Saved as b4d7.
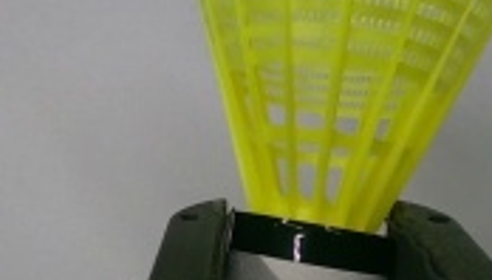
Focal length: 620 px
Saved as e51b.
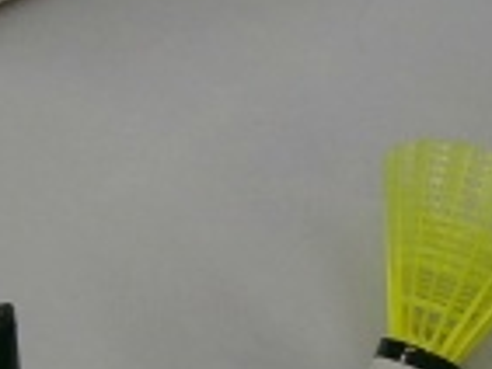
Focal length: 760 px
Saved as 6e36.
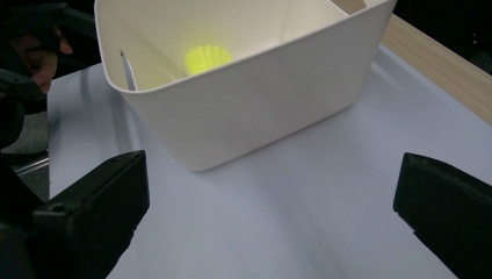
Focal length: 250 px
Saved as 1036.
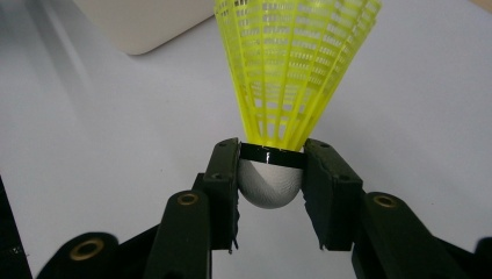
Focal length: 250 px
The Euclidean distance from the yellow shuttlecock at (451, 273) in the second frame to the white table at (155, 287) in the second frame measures 10.3 centimetres.
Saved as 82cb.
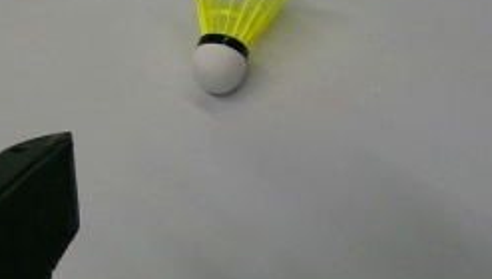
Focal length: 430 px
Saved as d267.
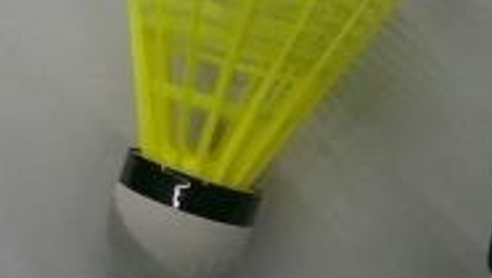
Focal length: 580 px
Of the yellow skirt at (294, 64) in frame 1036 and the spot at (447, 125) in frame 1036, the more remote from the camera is the spot at (447, 125) in frame 1036.
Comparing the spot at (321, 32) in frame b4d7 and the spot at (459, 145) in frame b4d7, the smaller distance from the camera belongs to the spot at (321, 32) in frame b4d7.
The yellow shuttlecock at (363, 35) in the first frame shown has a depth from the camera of 7.1 centimetres.
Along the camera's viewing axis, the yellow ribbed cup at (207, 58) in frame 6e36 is 33.2 centimetres out.
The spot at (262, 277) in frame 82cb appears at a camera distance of 16.0 centimetres.
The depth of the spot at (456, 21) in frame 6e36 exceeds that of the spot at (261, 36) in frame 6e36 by 82.1 centimetres.
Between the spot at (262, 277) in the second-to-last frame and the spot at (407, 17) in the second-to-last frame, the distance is 16.7 centimetres.
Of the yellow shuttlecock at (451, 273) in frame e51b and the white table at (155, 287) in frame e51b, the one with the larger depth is the white table.
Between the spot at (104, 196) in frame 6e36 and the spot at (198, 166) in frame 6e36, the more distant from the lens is the spot at (198, 166) in frame 6e36.
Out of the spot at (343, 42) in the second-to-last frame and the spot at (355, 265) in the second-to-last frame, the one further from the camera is the spot at (343, 42) in the second-to-last frame.
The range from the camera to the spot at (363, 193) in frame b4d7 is 8.0 centimetres.
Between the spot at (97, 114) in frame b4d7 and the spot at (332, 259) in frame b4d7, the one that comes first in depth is the spot at (332, 259) in frame b4d7.
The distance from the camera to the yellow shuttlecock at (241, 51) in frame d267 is 9.3 centimetres.
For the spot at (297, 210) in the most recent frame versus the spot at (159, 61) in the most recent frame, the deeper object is the spot at (297, 210) in the most recent frame.
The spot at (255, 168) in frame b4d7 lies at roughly 7.9 centimetres from the camera.
